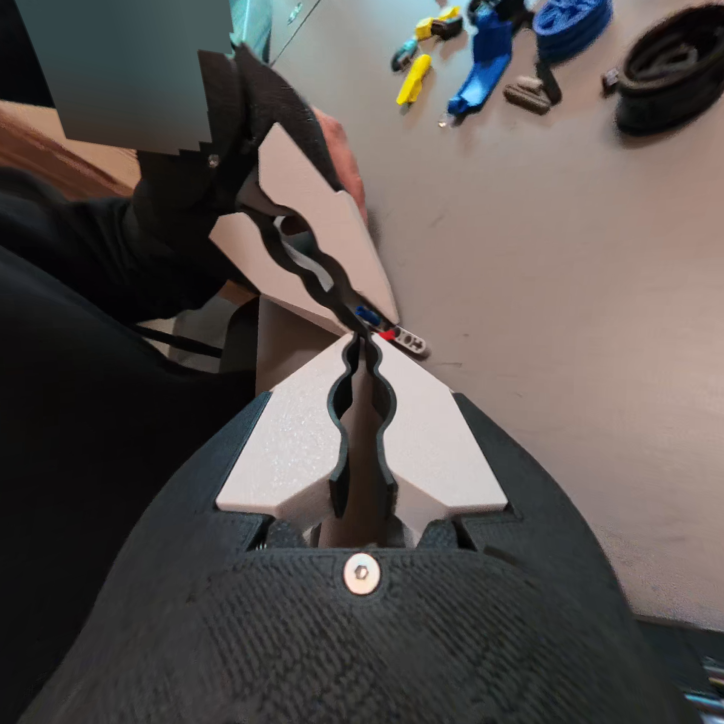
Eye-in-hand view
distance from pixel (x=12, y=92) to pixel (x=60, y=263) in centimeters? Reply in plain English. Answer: Roughly 22.9 centimetres in a straight line.
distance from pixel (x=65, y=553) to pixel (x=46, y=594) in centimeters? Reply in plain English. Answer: Roughly 1.7 centimetres in a straight line.
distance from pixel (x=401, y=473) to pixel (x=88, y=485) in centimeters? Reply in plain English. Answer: Roughly 19.9 centimetres in a straight line.
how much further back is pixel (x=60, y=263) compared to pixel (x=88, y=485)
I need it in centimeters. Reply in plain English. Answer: The gap is 9.7 centimetres.
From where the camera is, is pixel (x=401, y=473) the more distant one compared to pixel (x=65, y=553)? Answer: no
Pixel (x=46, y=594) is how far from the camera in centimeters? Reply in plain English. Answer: 14.7 centimetres from the camera.
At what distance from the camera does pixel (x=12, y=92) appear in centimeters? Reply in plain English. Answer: Estimated at 10.0 centimetres.
